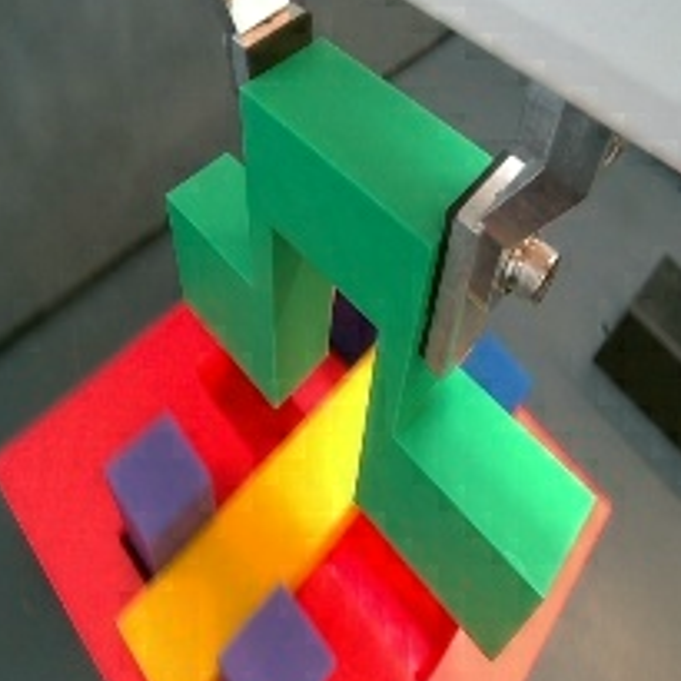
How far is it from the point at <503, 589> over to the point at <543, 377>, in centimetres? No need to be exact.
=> 27 cm
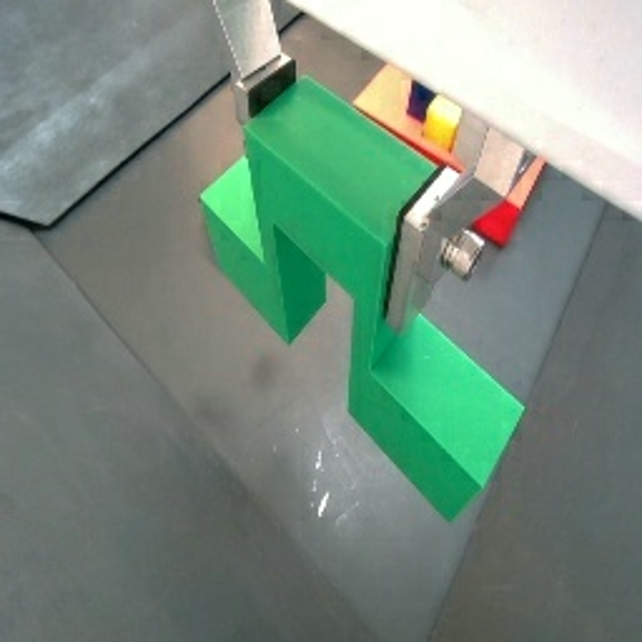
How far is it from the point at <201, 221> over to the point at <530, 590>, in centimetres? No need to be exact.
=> 45 cm
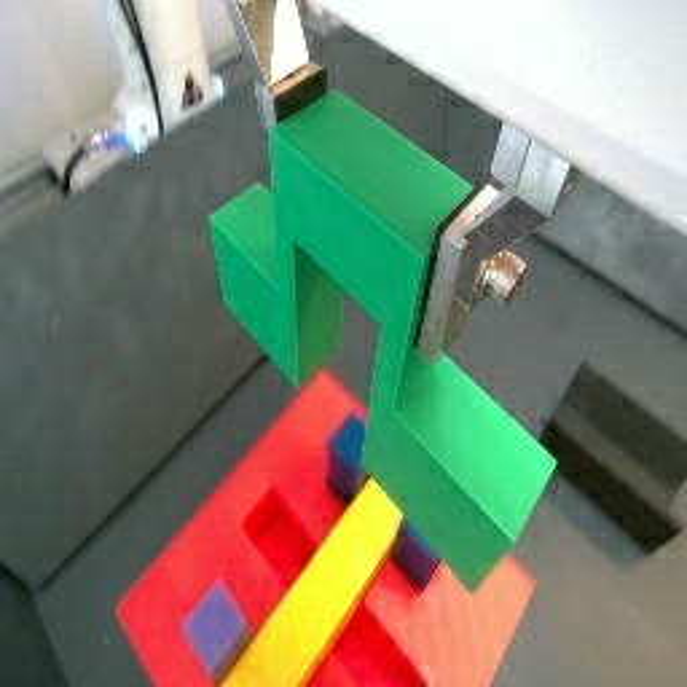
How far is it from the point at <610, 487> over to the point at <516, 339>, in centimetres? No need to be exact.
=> 16 cm
